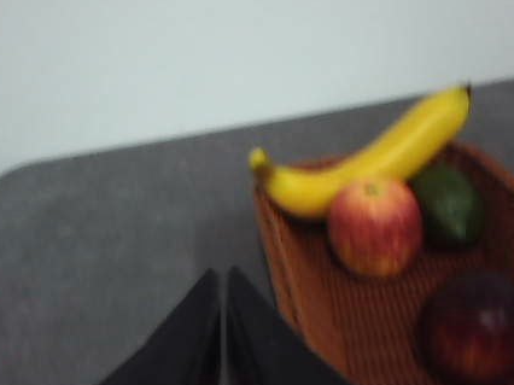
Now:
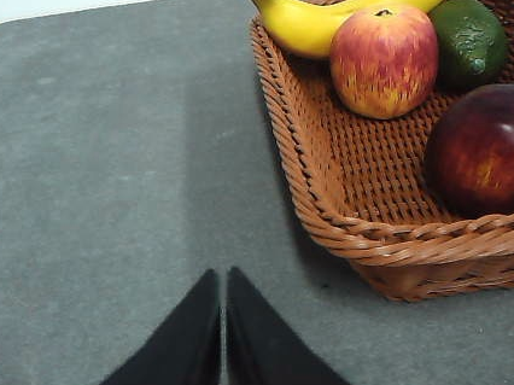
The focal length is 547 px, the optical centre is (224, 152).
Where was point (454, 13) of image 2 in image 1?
[434, 185]
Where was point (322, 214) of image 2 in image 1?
out of view
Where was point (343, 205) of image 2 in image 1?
hidden
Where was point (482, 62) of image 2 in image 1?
[462, 230]
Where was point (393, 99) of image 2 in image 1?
[386, 267]
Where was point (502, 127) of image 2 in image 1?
[480, 318]
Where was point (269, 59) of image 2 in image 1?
[270, 226]
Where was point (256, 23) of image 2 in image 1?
[258, 189]
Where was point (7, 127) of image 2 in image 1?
[30, 284]
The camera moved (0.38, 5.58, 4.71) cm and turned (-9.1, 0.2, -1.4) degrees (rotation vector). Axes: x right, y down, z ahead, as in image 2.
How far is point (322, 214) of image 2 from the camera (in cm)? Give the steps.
Same point in image 1: out of view, so can't triangulate
Depth by eye ≈ 22.3 cm
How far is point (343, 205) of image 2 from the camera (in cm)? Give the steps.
Same point in image 1: hidden, so can't triangulate
Depth by eye ≈ 29.2 cm
